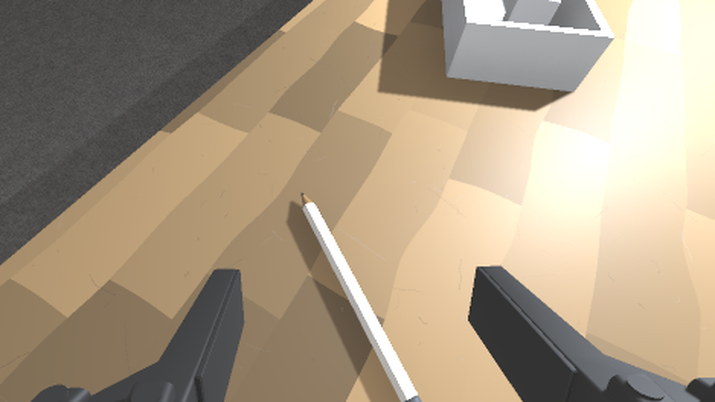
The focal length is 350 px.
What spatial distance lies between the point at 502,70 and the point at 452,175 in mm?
126

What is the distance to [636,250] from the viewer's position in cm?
24.8

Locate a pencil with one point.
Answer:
[369, 323]

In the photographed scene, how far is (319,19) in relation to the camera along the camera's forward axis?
375 millimetres

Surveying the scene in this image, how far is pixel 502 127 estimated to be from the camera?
30.4cm

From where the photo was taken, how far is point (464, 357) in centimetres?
19.5

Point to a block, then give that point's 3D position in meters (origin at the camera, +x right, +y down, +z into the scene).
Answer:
(534,0), at (0.152, -0.178, 0.338)

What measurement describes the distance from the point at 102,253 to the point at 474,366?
222 mm

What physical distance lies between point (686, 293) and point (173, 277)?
0.302 metres

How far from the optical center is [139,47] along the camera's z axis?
4.363 ft

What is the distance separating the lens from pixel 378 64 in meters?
0.337

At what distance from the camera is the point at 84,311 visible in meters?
0.178

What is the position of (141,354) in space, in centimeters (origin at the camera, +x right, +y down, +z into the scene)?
(-11.4, 8.0, 17.1)

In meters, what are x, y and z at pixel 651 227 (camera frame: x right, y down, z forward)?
(0.190, 0.017, 0.261)

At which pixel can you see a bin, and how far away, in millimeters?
(517,43), 307 millimeters

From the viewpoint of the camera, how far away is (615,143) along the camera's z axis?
306mm
